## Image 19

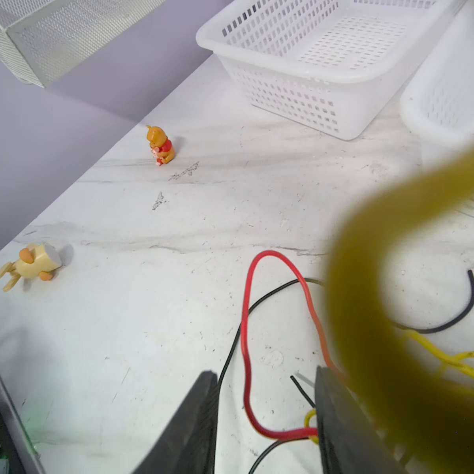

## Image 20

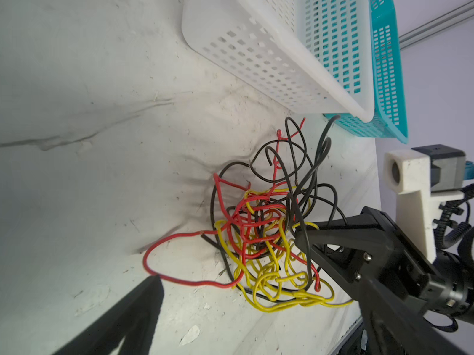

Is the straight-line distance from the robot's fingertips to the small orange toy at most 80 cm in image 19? yes
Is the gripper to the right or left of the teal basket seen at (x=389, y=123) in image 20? left
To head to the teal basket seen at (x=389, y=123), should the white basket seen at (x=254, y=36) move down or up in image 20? down
